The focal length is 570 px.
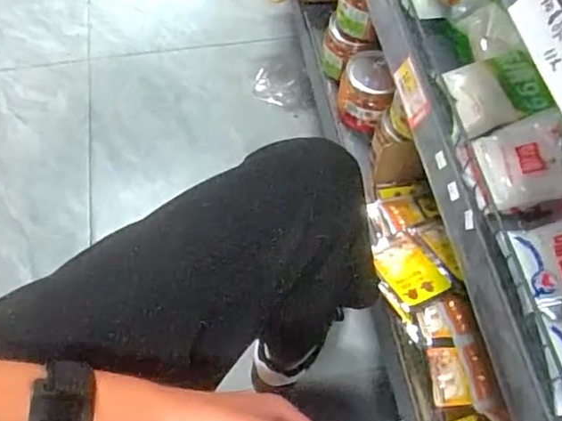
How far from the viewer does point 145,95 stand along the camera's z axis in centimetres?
125.2

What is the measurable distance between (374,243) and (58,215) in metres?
0.648

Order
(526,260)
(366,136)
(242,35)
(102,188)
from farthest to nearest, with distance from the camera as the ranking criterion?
1. (242,35)
2. (102,188)
3. (366,136)
4. (526,260)

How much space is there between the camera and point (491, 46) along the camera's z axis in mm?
705

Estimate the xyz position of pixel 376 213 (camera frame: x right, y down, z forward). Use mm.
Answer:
(143, 4, 859)

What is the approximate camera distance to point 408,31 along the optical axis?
2.455 ft

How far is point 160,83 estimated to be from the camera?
1.278 meters

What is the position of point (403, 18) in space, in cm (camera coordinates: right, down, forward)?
(16.0, -25.2, 75.2)

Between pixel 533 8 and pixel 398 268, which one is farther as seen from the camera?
pixel 398 268

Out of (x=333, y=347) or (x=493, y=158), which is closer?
(x=493, y=158)

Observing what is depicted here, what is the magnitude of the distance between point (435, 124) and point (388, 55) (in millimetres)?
269

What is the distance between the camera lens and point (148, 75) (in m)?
1.290

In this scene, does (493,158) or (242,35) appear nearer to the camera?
(493,158)

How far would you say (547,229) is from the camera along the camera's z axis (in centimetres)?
57.7

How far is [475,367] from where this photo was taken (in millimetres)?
724

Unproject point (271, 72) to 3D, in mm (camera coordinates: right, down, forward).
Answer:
(-22, -307, 1269)

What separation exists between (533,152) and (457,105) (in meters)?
0.097

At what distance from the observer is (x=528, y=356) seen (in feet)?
1.761

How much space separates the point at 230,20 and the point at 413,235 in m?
0.817

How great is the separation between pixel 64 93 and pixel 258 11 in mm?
499

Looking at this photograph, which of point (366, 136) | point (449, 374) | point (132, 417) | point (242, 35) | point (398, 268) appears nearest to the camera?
point (132, 417)

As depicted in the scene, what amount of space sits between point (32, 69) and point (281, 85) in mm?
588

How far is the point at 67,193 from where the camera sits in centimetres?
114.0
